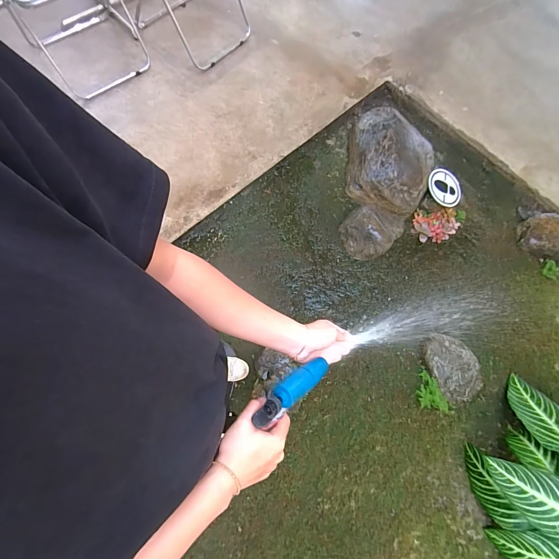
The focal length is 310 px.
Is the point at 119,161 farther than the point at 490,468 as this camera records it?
No

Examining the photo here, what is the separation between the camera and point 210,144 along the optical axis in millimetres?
1519

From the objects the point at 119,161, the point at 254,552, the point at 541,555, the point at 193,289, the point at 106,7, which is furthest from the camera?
the point at 106,7

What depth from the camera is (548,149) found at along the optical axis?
60.21 inches

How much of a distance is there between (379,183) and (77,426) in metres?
1.38

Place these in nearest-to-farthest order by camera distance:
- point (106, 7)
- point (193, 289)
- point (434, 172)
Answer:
point (193, 289)
point (434, 172)
point (106, 7)

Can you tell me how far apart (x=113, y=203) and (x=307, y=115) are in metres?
1.55

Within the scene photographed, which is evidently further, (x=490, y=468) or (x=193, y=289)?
(x=490, y=468)

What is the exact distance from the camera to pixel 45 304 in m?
0.15

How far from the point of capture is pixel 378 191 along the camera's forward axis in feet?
4.44

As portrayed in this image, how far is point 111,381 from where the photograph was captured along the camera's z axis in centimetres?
19.1

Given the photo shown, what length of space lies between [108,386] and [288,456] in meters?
1.01

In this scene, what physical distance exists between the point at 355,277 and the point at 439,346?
400 mm

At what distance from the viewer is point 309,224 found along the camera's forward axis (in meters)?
1.39

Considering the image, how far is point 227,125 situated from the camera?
5.002 feet

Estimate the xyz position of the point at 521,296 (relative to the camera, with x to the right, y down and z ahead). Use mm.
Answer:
(953, 66, 1232)

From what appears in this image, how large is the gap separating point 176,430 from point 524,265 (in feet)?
5.08

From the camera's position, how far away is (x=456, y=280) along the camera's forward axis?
1.29 metres

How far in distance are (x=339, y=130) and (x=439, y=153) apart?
50.8cm

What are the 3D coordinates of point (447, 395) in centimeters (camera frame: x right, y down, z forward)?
(58.8, 40.6, 109.1)

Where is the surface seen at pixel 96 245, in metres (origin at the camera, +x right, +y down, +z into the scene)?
(-0.112, -0.021, 0.190)

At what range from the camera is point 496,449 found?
3.418ft

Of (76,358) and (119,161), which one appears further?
(119,161)
